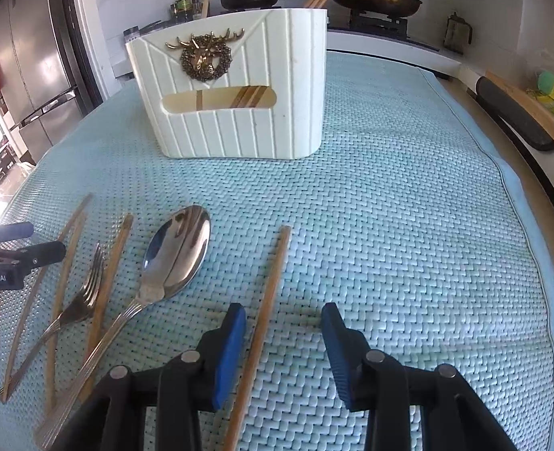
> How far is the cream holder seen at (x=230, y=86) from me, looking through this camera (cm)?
~15.4 cm
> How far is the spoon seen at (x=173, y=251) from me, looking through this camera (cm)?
~13.1 cm
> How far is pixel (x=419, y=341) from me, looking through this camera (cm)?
~10.5 cm
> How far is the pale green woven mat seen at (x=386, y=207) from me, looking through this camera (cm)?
~16.5 cm
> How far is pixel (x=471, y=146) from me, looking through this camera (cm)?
~22.3 cm
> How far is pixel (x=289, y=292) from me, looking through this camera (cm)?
~13.0 cm
